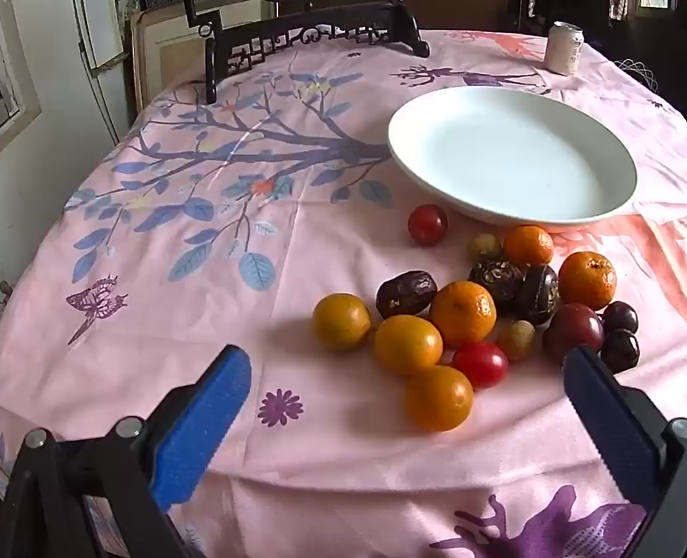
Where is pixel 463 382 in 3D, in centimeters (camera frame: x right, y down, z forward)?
(6.0, 5.5, 18.8)

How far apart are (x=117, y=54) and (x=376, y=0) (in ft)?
3.478

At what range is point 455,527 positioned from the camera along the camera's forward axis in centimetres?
15.5

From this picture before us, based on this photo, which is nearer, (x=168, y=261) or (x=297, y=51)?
(x=168, y=261)

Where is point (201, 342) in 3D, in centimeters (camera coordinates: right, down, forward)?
(-9.9, 4.5, 25.4)

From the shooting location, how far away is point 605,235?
0.912ft

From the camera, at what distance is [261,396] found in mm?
225

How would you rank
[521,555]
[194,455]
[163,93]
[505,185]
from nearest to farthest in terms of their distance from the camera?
[194,455], [521,555], [505,185], [163,93]

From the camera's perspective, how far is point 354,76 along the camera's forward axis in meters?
0.519

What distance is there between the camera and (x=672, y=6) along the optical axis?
742 millimetres

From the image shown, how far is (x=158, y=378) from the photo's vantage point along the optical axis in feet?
0.775

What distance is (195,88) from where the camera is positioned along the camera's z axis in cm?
56.9

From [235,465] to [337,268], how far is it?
0.518ft

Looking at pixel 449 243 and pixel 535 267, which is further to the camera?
pixel 449 243

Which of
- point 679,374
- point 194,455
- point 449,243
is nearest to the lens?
point 194,455

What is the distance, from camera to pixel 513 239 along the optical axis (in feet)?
0.826

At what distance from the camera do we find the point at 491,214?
260 millimetres

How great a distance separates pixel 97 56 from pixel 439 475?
1643 mm

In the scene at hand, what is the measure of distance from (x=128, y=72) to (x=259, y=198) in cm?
147.3

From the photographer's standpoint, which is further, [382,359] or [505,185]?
[505,185]

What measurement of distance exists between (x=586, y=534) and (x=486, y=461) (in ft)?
0.259

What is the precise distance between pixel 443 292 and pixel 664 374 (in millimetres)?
164

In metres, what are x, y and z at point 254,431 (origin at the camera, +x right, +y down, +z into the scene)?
(-0.054, 0.089, 0.209)
